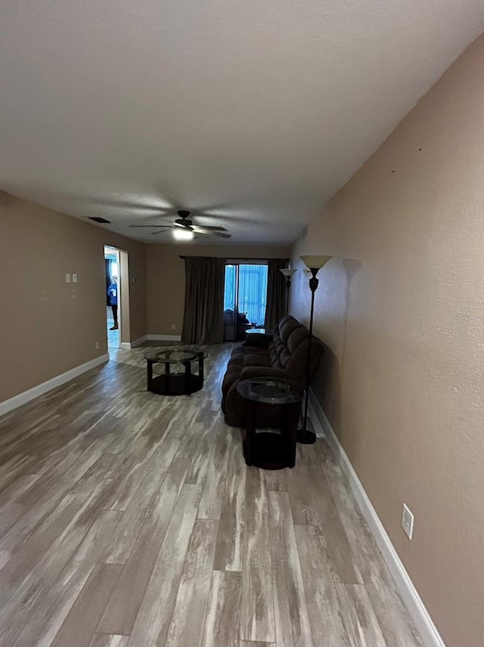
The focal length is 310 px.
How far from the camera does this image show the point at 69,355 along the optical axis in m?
4.58

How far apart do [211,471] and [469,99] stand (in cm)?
260

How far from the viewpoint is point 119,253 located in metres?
6.43

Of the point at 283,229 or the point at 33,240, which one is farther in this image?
the point at 283,229

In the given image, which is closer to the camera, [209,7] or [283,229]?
[209,7]

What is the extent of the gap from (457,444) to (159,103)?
199 cm

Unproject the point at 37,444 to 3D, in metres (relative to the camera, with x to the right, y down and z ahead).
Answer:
(-1.80, 1.06, 2.77)

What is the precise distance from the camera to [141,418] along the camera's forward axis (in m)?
3.37

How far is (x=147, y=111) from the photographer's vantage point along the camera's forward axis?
5.33 feet

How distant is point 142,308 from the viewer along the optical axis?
733 centimetres

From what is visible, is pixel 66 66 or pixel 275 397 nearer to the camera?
pixel 66 66

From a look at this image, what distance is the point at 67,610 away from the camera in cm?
141

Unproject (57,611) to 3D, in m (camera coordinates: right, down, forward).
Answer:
(-0.82, 1.28, 1.41)

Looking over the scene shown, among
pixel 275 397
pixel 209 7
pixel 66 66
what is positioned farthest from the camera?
pixel 275 397

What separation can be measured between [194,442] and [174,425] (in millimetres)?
410

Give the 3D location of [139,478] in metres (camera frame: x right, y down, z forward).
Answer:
(-0.76, 1.15, 2.35)

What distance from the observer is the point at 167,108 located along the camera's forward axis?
1.60 metres

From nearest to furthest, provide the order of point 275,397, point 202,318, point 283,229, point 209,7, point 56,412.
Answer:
point 209,7
point 275,397
point 56,412
point 283,229
point 202,318

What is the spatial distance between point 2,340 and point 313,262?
3311mm

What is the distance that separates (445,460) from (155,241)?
667 centimetres

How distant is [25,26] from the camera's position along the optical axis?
43.4 inches

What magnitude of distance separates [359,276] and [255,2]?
1.72m

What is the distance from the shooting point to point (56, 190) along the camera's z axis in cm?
314
